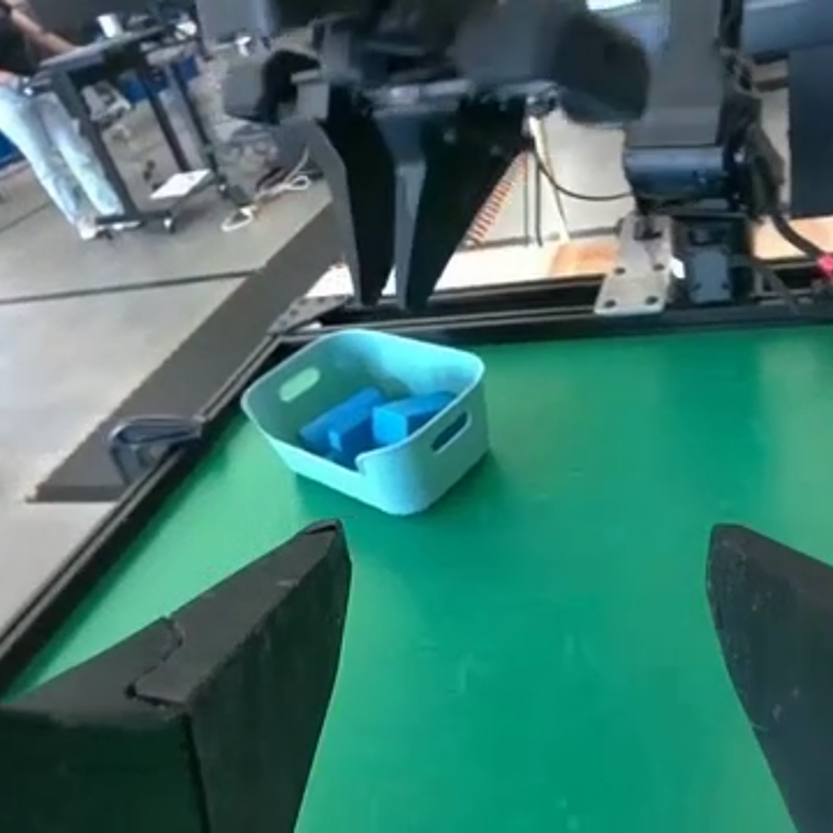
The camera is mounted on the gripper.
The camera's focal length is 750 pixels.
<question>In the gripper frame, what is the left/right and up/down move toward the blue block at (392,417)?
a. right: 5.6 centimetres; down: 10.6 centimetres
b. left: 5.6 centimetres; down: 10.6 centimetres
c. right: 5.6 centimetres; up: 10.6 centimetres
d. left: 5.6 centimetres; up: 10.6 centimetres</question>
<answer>b</answer>
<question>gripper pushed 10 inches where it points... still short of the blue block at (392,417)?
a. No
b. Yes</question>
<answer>b</answer>
